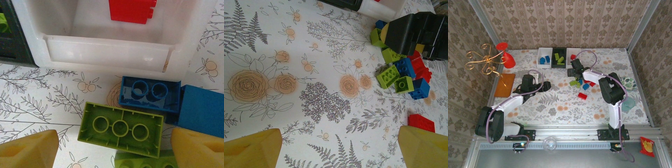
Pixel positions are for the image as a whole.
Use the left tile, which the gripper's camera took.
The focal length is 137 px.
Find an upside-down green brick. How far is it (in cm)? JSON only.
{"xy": [120, 127], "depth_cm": 11.1}
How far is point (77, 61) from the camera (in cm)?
10.9
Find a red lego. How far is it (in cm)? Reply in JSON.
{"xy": [132, 11], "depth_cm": 12.9}
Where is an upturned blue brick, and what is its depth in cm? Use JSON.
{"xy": [150, 94], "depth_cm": 11.1}
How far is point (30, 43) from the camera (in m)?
0.10
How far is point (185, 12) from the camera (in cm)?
8.8
